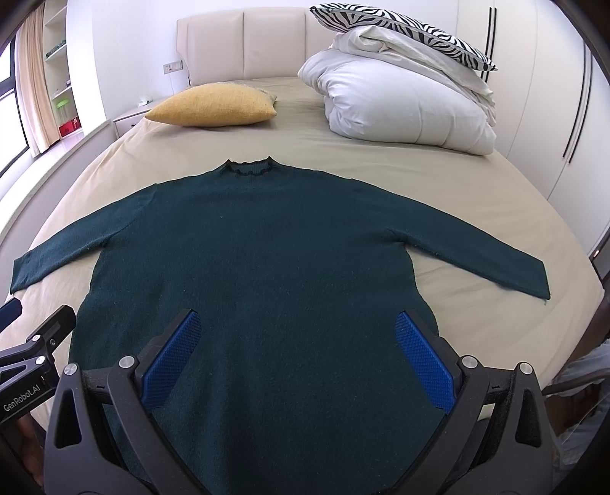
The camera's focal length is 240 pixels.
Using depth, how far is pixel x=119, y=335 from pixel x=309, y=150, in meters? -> Approximately 0.518 m
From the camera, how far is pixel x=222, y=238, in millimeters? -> Approximately 313 mm
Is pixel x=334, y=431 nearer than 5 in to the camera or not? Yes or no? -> No
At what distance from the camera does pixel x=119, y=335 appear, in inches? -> Approximately 7.9 in
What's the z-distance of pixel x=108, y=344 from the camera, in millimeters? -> Approximately 190 mm
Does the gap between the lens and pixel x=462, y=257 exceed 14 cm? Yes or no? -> Yes
